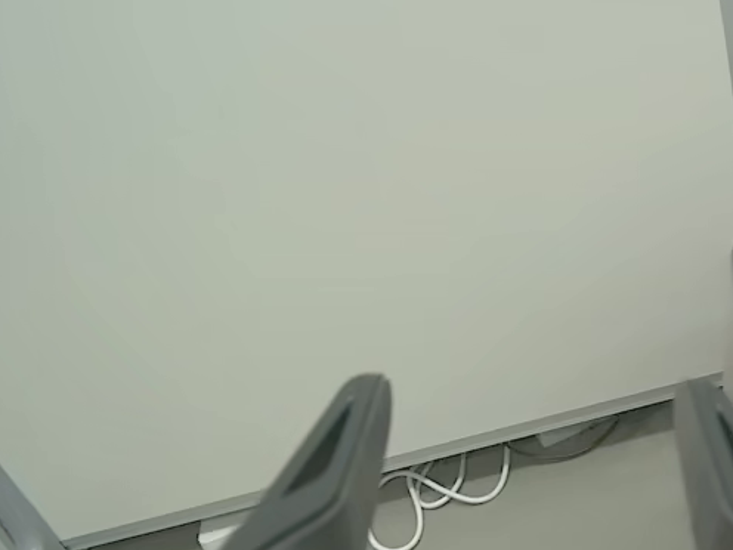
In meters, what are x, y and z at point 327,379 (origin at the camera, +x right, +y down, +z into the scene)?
(-0.045, 0.121, 0.860)

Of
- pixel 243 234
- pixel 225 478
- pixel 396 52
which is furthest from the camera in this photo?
pixel 225 478

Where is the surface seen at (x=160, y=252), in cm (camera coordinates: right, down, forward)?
(-21.0, -2.1, 83.0)

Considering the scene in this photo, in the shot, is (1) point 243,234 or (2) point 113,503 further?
(2) point 113,503

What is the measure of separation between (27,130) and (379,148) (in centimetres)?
33.8

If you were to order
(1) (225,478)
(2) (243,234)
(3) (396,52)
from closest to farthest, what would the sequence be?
(3) (396,52)
(2) (243,234)
(1) (225,478)

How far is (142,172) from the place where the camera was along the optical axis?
79.8cm

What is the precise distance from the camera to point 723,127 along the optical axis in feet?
2.221

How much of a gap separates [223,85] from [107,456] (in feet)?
1.594

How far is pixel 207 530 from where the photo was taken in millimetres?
999

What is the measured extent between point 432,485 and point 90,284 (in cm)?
45.2

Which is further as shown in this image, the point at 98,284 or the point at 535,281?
the point at 98,284

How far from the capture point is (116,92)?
0.771 metres

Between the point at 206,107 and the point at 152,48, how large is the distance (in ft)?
0.215

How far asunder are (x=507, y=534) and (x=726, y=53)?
1.841 ft

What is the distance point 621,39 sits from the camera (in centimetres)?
66.6

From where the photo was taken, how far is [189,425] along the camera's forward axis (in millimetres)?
916

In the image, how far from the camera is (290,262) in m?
0.811

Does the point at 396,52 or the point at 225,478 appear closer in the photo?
the point at 396,52

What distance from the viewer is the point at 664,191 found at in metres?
0.711

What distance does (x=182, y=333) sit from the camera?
0.866 metres

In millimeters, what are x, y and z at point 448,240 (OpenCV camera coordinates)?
(86, -37, 771)

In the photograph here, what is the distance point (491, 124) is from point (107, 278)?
443 millimetres
